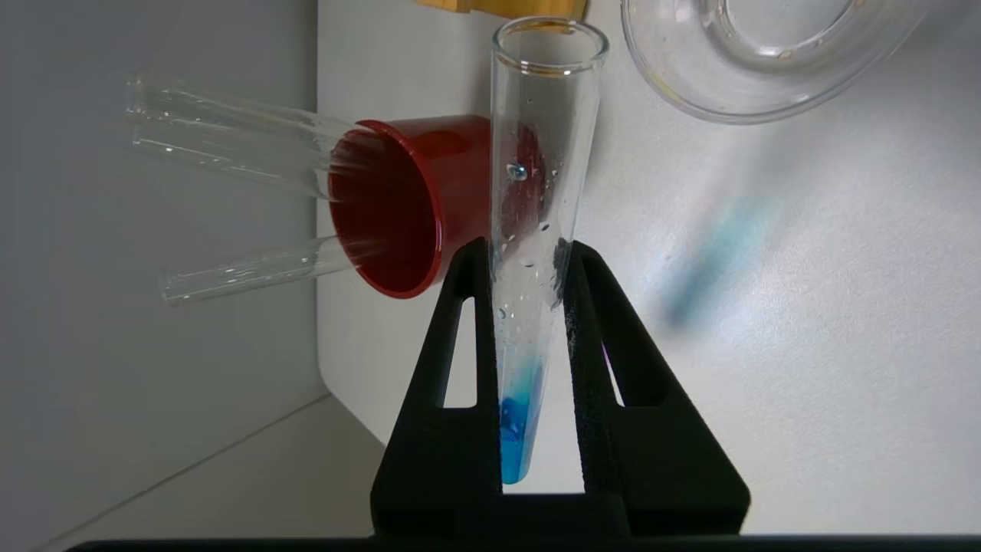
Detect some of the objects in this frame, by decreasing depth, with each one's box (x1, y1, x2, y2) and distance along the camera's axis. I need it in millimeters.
1. red cup: [328, 115, 491, 298]; 273 mm
2. clear glass bowl: [622, 0, 930, 124]; 195 mm

